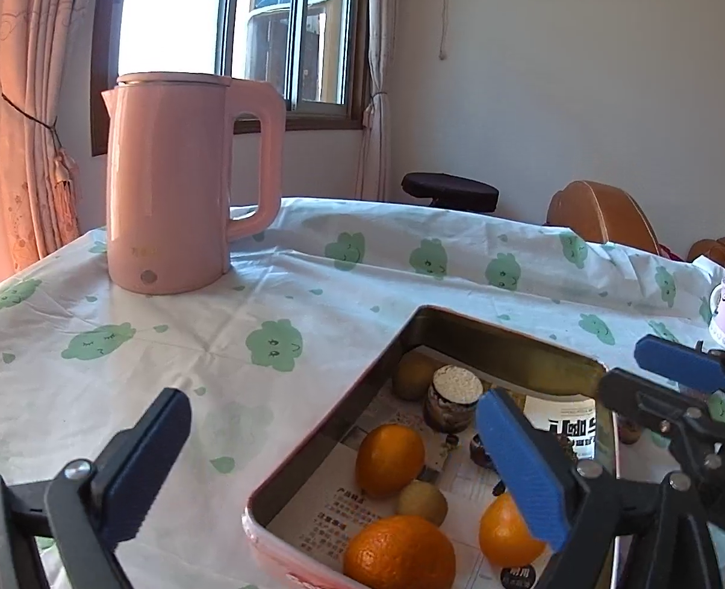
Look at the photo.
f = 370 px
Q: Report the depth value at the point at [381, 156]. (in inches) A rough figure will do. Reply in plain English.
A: From where the picture was taken, the point at [381, 156] is about 90in away.
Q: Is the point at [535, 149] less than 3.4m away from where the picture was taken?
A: yes
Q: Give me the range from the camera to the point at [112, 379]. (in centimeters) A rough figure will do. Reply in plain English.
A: In camera coordinates, the point at [112, 379] has a depth of 21cm.
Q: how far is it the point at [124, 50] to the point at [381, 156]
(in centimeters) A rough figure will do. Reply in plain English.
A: Measured in 3D, the distance from the point at [124, 50] to the point at [381, 156] is 174cm.
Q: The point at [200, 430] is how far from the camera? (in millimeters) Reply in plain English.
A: Measured from the camera, the point at [200, 430] is 191mm away.
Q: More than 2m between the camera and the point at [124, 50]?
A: no
